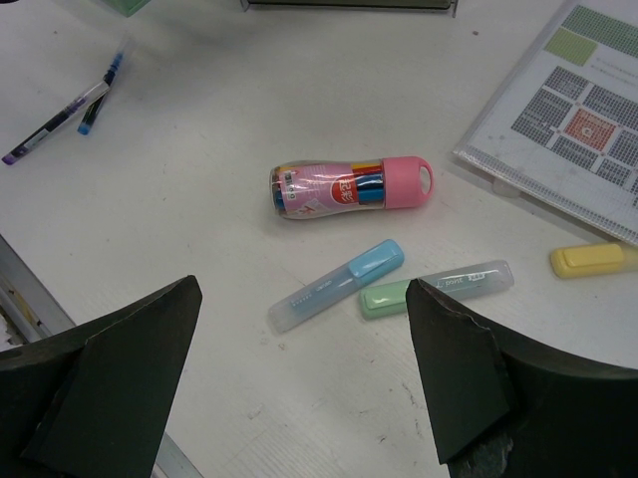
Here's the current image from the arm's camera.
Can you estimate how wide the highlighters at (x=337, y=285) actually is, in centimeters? My estimate is 2.3 cm.
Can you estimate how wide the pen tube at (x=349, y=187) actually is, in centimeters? My estimate is 3.9 cm.
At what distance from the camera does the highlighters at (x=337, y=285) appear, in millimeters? Roughly 312 mm.
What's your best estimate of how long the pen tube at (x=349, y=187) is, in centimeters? Looks like 14.5 cm.
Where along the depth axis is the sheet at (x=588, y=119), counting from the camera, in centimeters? The camera is 33.2 cm from the sheet at (x=588, y=119).
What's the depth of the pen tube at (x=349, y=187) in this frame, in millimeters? Close to 315 mm.
